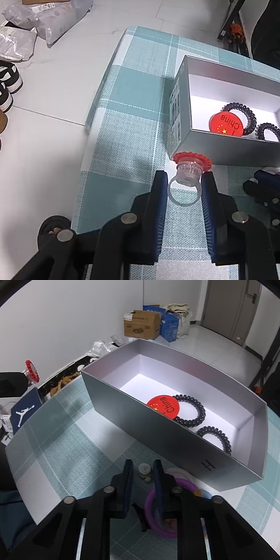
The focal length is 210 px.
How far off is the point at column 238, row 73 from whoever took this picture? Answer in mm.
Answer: 223 millimetres
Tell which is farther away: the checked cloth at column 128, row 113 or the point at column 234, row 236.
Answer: the checked cloth at column 128, row 113
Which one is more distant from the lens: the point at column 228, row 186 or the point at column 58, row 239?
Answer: the point at column 228, row 186
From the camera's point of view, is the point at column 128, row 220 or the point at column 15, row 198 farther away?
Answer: the point at column 15, row 198
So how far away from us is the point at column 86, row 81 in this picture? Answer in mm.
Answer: 791 millimetres
